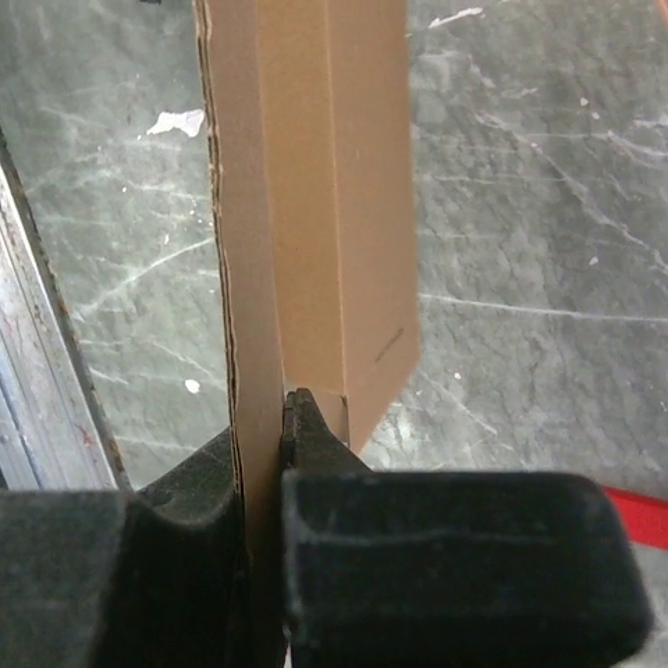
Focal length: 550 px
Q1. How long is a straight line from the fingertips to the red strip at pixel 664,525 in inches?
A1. 12.5 inches

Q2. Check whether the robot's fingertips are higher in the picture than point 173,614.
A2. yes

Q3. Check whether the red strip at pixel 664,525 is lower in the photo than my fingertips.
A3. yes

